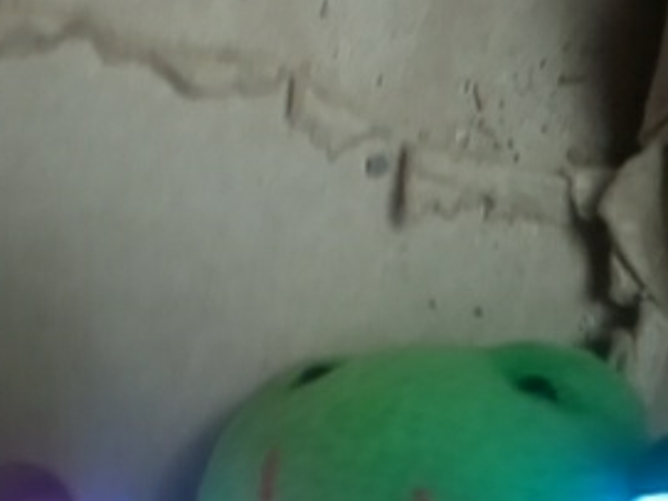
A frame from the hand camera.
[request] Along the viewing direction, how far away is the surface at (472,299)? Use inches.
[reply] 3.7 in
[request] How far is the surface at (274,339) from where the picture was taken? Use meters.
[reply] 0.083 m
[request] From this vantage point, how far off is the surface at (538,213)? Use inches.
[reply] 3.8 in
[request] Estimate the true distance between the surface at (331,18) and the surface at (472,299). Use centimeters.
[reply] 3.5 cm
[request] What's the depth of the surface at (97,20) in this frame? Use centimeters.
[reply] 7.7 cm
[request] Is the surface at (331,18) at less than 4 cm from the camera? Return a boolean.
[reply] False
